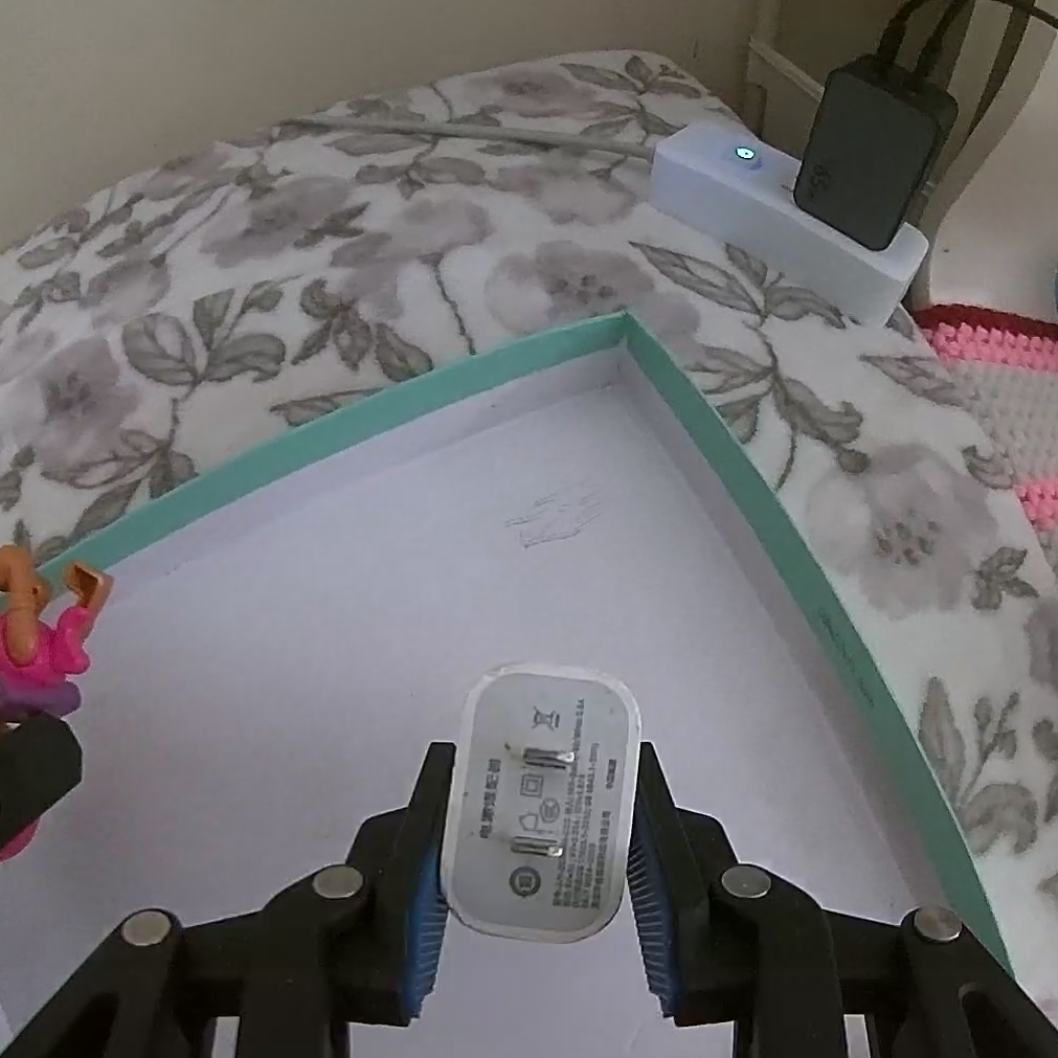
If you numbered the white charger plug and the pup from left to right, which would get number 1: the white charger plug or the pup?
The pup
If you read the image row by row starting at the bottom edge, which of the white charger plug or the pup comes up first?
The white charger plug
